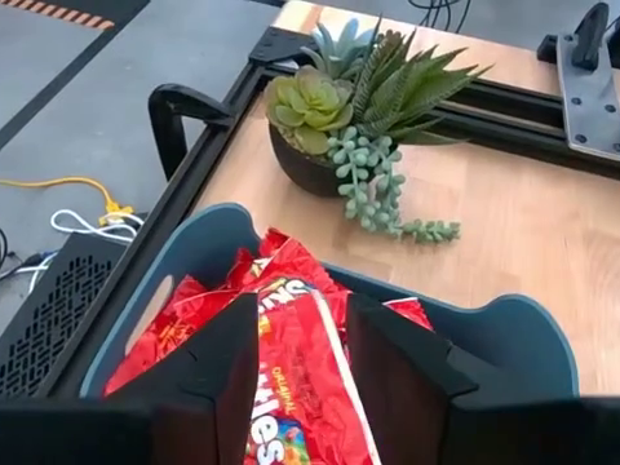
Quick one: the red packet at pixel (289, 375) or pixel (477, 49), which is farther out from the camera?
Answer: pixel (477, 49)
Work out how far pixel (128, 82) is from the camera's viewpoint.
Answer: 1.640 m
Determine whether pixel (133, 392) or pixel (328, 370) is closer to the camera.
Answer: pixel (133, 392)
If I'm looking through this camera, how far away is pixel (496, 31)?
Answer: 1.960 m
Depth to pixel (133, 136), please.
Answer: 1.479 m
What's the distance from my viewpoint to pixel (543, 98)?
Answer: 0.398 m
distance pixel (496, 31) and the red packet at pixel (289, 375)
Answer: 2.205 m
Between pixel (133, 136) and pixel (543, 98), how far is it?
Answer: 1.397 m
